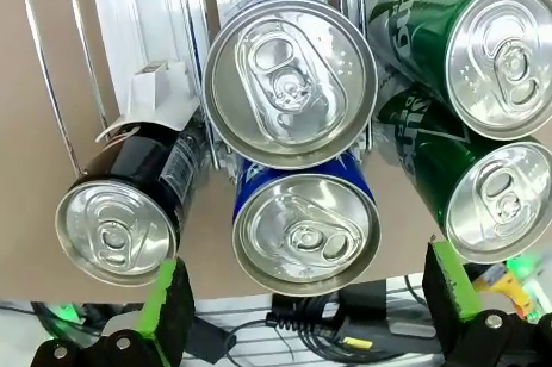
Operator: check: width of the can at (291, 74) < 10 cm?
(1) Yes
(2) No
Robot: (1) Yes
Operator: i need the depth for the can at (291, 74)
(1) 12.2 cm
(2) 55.4 cm
(3) 25.9 cm
Robot: (1) 12.2 cm
